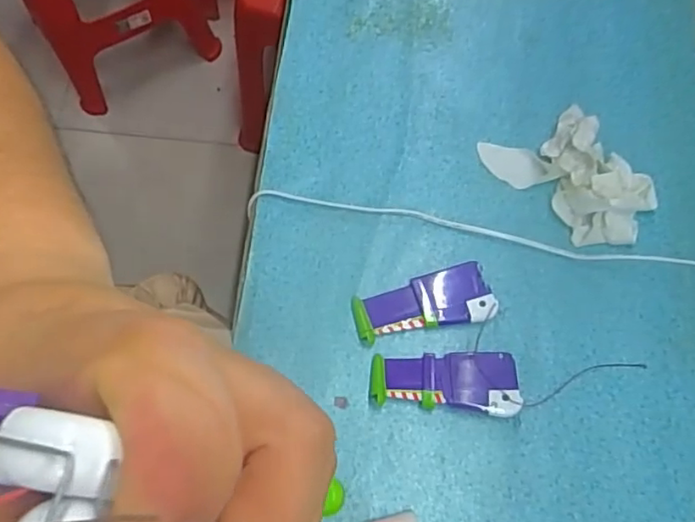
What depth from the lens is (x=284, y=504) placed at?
10.9cm

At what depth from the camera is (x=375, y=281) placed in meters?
0.532

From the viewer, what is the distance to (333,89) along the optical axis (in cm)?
60.1

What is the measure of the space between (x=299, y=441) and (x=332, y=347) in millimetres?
407

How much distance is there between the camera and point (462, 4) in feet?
2.057

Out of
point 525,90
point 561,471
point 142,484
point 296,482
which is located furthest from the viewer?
point 525,90

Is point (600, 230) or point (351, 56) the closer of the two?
point (600, 230)

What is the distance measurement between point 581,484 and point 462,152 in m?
0.307

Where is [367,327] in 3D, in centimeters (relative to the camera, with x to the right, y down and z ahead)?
(1.7, 5.7, 51.4)

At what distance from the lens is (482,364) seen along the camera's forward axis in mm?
498

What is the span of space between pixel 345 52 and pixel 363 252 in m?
0.218

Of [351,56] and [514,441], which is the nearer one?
[514,441]

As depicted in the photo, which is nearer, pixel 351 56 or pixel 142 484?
pixel 142 484

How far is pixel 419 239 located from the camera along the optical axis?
1.786ft

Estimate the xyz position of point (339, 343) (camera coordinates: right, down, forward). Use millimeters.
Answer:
(-7, 72, 518)

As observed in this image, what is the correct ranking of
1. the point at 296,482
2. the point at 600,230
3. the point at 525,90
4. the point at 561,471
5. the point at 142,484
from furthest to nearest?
1. the point at 525,90
2. the point at 600,230
3. the point at 561,471
4. the point at 296,482
5. the point at 142,484

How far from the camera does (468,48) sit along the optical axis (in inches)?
23.88

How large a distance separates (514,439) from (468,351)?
0.078 metres

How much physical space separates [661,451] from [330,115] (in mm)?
414

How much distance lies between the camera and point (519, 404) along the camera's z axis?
1.548ft

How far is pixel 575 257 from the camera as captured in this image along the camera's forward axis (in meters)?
0.532

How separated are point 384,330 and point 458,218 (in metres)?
0.127

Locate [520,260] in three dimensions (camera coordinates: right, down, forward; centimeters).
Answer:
(15.5, 0.0, 53.6)
